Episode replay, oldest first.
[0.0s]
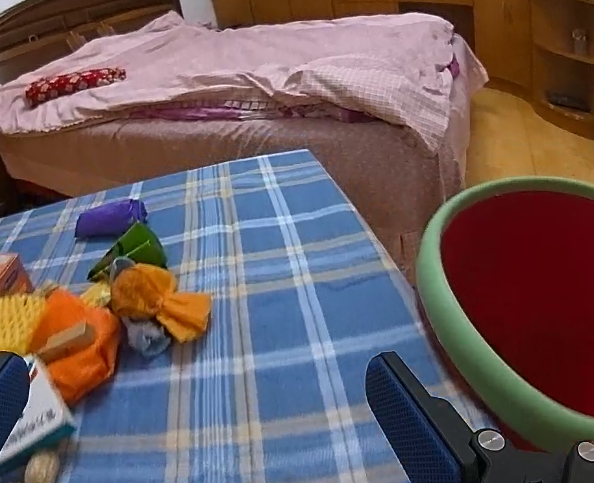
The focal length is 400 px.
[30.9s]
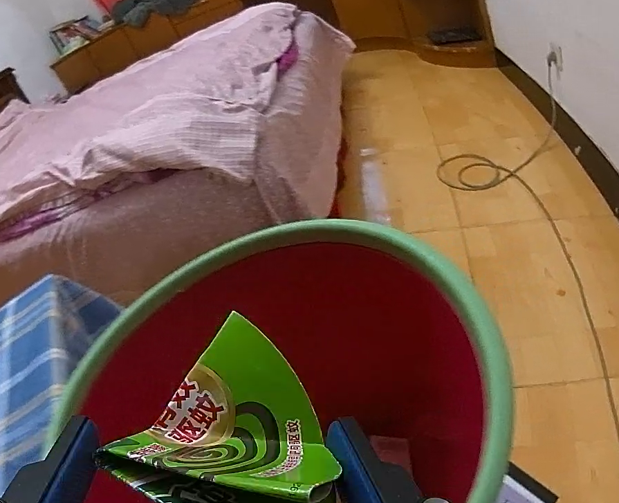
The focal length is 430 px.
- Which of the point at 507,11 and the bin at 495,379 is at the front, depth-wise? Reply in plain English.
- Comparing how far the point at 507,11 and the bin at 495,379 are from the camera, the nearer is the bin at 495,379.
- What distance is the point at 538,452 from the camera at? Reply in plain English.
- Along the camera's viewing axis, the point at 538,452 is 61.9 cm out.
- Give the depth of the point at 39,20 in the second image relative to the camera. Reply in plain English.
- Looking through the camera, the point at 39,20 in the second image is about 280.0 cm away.
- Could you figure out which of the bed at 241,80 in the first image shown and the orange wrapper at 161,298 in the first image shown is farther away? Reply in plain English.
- Ranking the bed at 241,80 in the first image shown and the orange wrapper at 161,298 in the first image shown by depth, the farther comes out as the bed.
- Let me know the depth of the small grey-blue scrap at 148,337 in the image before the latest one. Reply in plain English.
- The depth of the small grey-blue scrap at 148,337 in the image before the latest one is 23.4 cm.
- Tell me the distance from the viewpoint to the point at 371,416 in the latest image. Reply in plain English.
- Along the camera's viewing axis, the point at 371,416 in the latest image is 35.6 cm out.
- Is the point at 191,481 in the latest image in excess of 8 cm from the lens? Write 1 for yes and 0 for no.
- 1
